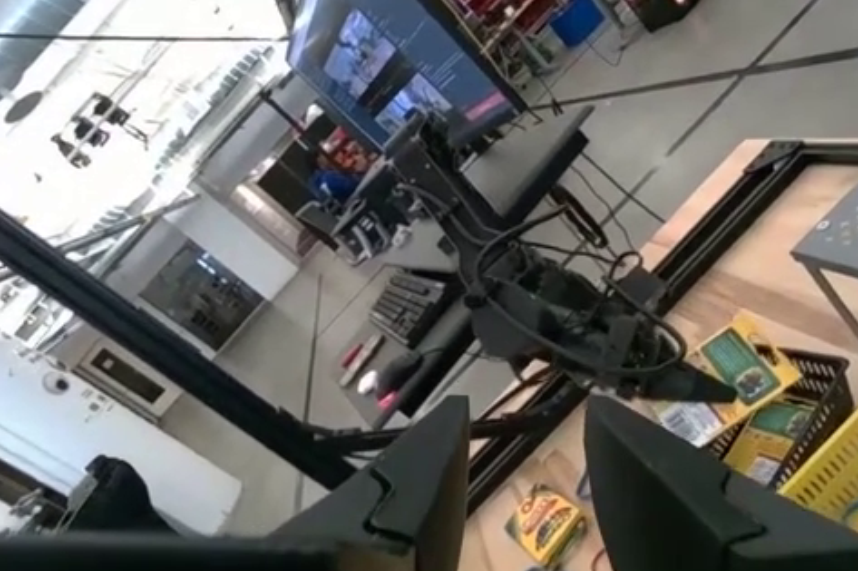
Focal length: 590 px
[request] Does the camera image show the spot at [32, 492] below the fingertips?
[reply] yes
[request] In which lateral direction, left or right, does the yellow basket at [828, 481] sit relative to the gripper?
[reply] right
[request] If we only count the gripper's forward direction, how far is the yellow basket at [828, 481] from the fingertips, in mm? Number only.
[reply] 277
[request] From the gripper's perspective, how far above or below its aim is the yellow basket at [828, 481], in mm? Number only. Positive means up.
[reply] -217
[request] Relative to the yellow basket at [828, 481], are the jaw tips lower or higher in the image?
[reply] higher
